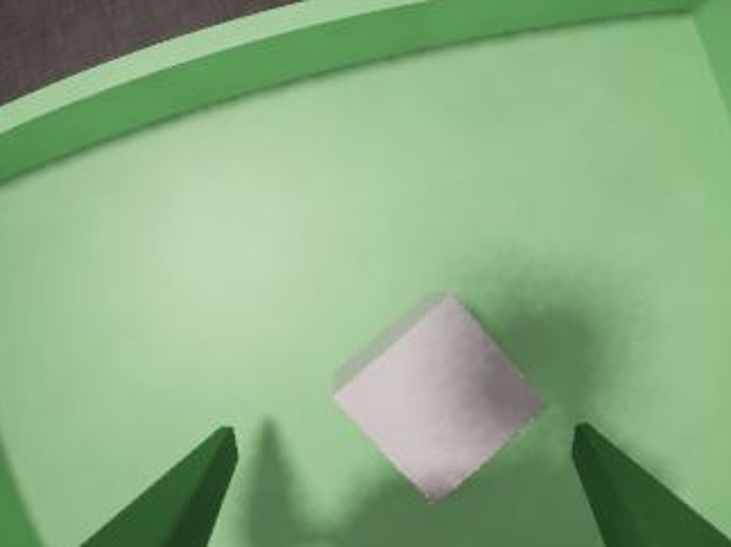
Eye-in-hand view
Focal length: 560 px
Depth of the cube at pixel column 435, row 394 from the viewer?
Roughly 13.0 cm.
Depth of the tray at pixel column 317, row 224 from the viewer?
Roughly 16.7 cm.
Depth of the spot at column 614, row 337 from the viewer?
Roughly 17.0 cm.
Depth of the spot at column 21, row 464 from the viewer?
Roughly 16.1 cm.
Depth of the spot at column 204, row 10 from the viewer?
Roughly 17.1 cm.
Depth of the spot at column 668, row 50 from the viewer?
Roughly 17.3 cm.
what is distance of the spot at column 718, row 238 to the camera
I'd estimate 17.2 cm.
